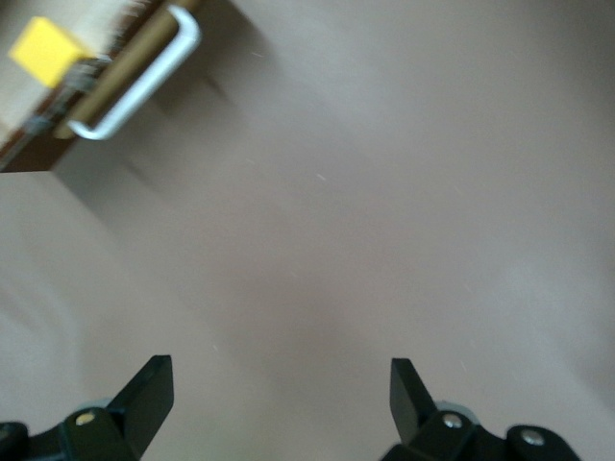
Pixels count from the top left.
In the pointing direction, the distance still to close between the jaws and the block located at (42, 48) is 224 mm.
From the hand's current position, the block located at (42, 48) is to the left.
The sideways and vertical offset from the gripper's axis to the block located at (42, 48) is 247 mm to the left and 214 mm up.
